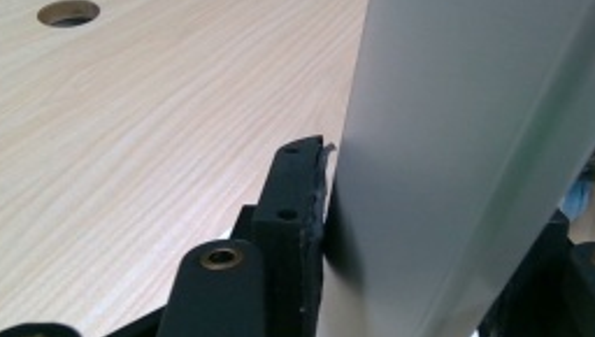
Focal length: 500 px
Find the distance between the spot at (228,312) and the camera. About 6.3 cm
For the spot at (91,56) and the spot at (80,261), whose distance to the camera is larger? The spot at (91,56)
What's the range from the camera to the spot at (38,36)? About 42.3 cm
